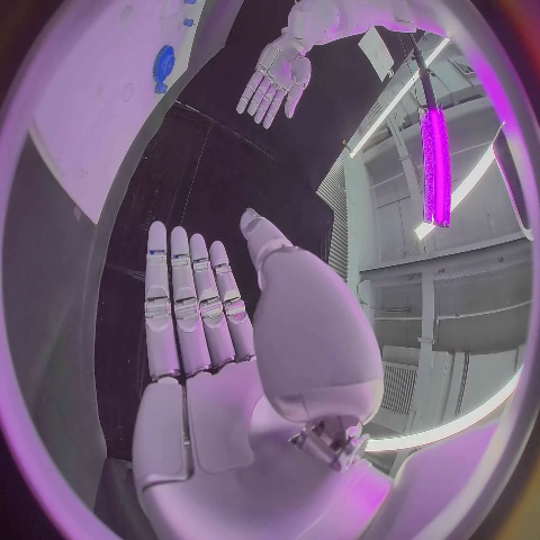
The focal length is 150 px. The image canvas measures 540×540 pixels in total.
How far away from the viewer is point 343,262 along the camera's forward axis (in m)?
1.604

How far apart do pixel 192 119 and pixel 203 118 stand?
76mm

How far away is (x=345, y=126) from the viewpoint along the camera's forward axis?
0.857m

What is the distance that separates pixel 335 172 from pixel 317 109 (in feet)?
3.444

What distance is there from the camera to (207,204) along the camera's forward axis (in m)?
0.830

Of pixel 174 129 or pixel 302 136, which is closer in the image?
pixel 174 129

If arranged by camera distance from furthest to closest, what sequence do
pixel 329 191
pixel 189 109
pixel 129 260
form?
pixel 329 191, pixel 189 109, pixel 129 260

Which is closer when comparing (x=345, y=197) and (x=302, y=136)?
(x=302, y=136)

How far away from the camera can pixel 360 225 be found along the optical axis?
189.5 cm

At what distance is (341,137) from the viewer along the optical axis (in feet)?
3.031

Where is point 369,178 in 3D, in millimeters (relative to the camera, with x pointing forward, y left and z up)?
(2272, -1959, 1366)

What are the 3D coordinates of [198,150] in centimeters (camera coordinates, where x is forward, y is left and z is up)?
(83.6, 43.1, 62.6)

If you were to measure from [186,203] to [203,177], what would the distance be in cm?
17.2

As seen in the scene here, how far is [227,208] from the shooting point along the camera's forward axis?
0.838m

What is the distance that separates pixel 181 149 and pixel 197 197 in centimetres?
31.6

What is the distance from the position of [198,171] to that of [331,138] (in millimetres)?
975

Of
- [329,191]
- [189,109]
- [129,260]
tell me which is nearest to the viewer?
[129,260]

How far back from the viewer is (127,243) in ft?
2.057

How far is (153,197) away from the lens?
2.292 feet

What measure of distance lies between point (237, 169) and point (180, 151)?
39.1 cm

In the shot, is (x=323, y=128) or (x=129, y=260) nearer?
(x=129, y=260)

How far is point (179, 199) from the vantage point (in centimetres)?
76.4

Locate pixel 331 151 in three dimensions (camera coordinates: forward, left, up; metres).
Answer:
(1.014, -0.530, 0.753)
